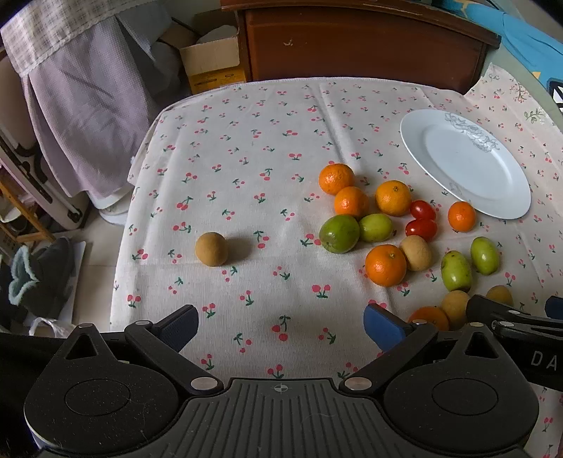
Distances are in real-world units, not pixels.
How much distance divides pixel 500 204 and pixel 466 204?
0.077 meters

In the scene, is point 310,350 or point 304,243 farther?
point 304,243

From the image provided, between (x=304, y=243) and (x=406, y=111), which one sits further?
(x=406, y=111)

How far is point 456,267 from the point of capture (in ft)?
0.556

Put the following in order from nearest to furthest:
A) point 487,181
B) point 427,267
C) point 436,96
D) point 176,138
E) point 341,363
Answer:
point 341,363, point 427,267, point 487,181, point 176,138, point 436,96

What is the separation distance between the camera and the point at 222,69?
0.460 metres

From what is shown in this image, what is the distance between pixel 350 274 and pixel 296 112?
0.774 ft

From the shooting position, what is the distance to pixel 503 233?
206 millimetres

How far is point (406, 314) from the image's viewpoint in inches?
6.97

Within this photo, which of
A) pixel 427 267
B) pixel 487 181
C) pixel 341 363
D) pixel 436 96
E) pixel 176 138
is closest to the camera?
pixel 341 363

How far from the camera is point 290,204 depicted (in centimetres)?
23.7

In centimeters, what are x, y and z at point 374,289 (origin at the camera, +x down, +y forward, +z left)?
(3.4, 18.9, -7.0)

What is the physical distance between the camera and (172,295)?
0.631 feet

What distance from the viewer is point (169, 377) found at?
6.3cm

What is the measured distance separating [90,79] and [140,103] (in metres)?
0.126

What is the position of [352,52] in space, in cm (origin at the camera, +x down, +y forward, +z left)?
(-30.9, 33.1, -11.3)

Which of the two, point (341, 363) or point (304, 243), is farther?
point (304, 243)

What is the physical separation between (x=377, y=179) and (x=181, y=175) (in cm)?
20.6

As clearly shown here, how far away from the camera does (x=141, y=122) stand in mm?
445

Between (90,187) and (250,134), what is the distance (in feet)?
1.481

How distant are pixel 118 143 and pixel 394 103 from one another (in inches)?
21.17

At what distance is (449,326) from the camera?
15.5cm

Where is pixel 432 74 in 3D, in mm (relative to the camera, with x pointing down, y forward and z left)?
(-309, 346, -275)
